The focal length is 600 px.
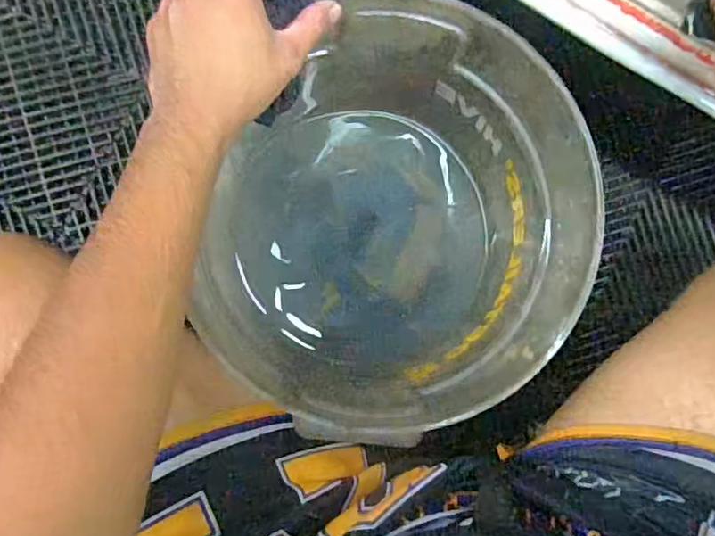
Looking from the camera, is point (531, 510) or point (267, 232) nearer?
point (531, 510)

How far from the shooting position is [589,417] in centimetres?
46.7

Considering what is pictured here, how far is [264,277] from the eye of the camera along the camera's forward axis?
2.085 feet

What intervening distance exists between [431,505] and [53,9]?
659mm

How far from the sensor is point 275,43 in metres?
0.38

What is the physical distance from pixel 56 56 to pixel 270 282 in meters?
0.36

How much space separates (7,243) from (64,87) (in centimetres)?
32.8

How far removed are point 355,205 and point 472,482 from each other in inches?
13.09

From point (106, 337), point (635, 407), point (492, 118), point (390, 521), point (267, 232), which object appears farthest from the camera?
point (267, 232)

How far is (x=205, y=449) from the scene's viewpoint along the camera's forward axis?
403 millimetres

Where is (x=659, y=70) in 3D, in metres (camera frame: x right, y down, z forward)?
(0.238, -0.156, 0.464)

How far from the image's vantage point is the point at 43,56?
0.68 meters

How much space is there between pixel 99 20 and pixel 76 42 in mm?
36

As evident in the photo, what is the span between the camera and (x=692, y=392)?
17.56 inches

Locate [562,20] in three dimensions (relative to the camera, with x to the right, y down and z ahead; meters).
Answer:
(0.165, -0.200, 0.476)

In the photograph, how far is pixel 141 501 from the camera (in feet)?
0.94

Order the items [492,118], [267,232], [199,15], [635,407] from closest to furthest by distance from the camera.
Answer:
1. [199,15]
2. [635,407]
3. [492,118]
4. [267,232]

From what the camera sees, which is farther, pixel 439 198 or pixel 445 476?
pixel 439 198

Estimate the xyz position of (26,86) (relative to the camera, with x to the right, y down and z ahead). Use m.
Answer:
(-0.374, -0.205, 0.681)

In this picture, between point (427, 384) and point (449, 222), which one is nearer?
point (427, 384)

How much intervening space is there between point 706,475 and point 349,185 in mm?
424

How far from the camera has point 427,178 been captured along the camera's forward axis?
0.67 m

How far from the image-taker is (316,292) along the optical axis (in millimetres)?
658
